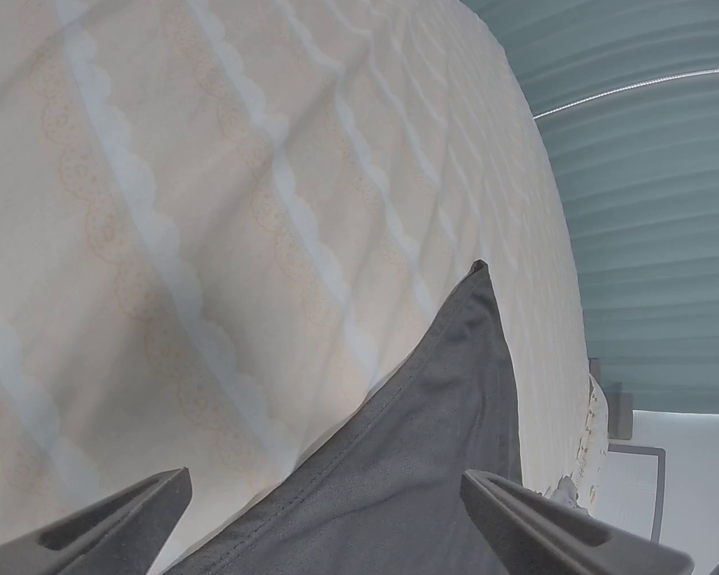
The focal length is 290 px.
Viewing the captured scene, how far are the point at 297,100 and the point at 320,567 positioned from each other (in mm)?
285

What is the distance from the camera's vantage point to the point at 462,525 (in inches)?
9.63

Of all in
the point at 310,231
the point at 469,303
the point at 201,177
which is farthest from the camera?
the point at 469,303

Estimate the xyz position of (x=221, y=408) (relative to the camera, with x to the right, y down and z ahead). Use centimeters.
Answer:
(-6.0, 5.2, 11.3)

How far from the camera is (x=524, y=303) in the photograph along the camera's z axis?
423mm

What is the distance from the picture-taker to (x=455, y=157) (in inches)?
12.38

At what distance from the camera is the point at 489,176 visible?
1.269ft

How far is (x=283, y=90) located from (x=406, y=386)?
204 millimetres

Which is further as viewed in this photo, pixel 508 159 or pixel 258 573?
pixel 508 159

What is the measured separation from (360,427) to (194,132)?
0.178 metres

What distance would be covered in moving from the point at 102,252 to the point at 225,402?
0.081 m

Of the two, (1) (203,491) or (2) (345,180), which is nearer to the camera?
(1) (203,491)

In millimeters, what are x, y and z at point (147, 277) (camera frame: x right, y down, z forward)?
(-82, -7, 99)

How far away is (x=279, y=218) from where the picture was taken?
0.489 feet

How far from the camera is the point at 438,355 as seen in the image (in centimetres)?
22.5

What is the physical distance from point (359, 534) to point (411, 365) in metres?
0.121

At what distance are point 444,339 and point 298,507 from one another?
0.165m

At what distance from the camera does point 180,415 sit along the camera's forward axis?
100 mm

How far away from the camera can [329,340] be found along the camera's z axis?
159mm

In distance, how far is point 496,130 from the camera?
0.479 meters

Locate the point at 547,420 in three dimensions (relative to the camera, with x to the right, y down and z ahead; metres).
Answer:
(0.395, 0.257, 0.518)

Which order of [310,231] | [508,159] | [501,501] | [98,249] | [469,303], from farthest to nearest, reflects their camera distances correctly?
[508,159] > [469,303] > [310,231] > [98,249] > [501,501]
